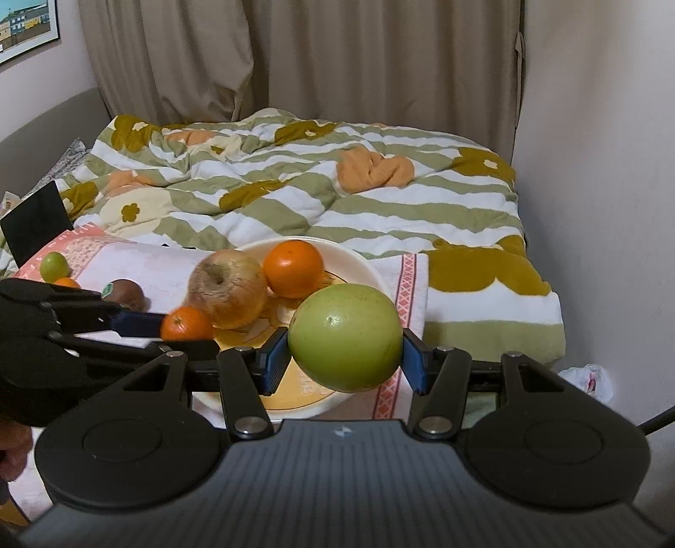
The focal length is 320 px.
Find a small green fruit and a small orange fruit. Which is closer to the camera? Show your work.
Small green fruit: pixel (345, 334), depth ≈ 11.5 cm
Small orange fruit: pixel (186, 324), depth ≈ 18.1 cm
Compare the depths: 11.5 < 18.1
Closer: small green fruit
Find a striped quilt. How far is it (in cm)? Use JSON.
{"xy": [270, 174], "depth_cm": 88.4}
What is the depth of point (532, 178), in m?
0.91
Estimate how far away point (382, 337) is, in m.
0.12
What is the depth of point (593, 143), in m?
0.52
